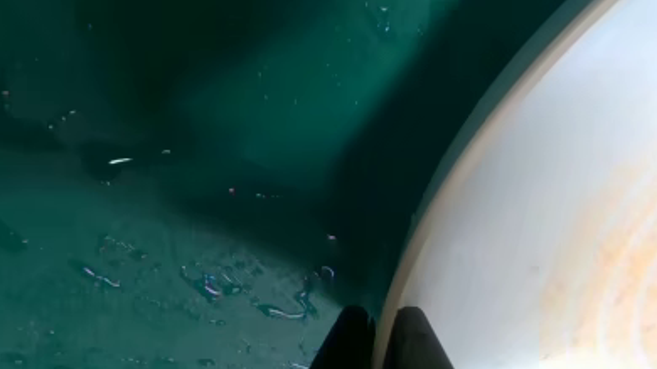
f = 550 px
**Question:** 7cm — is the point at (432,246) closer than that to the camera? Return a boolean.
**Answer:** false

**Question:** Give me the range from the camera to the point at (384,358).
**Answer:** 9cm

**Question:** I'd like the distance from the camera to the point at (51,326).
**Answer:** 10cm

**Question:** Are the camera and the point at (304,339) separated by more than 21cm? Return a boolean.
**Answer:** false

**Question:** Is the point at (295,315) or is the point at (233,127) the farther one from the camera?
**Answer:** the point at (295,315)

**Question:** For this image, determine the depth of the point at (563,197).
**Answer:** 9cm

**Question:** Please estimate how far the point at (51,326) lies from the point at (563,197).
**Answer:** 9cm

